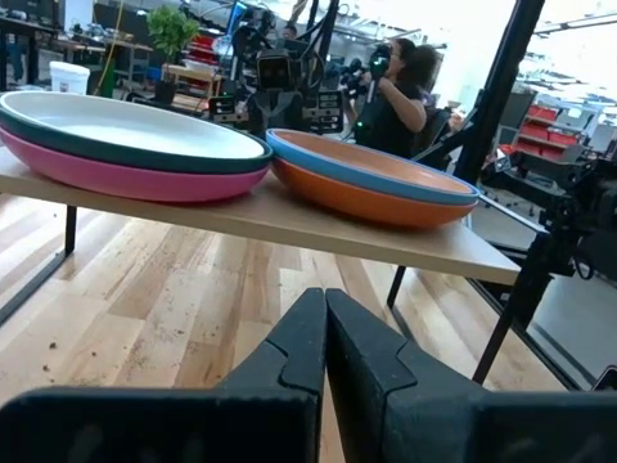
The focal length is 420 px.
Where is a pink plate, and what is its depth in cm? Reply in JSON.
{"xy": [129, 181], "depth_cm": 24.4}
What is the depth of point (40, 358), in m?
0.321
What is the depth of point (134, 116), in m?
0.386
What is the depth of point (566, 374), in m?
0.473
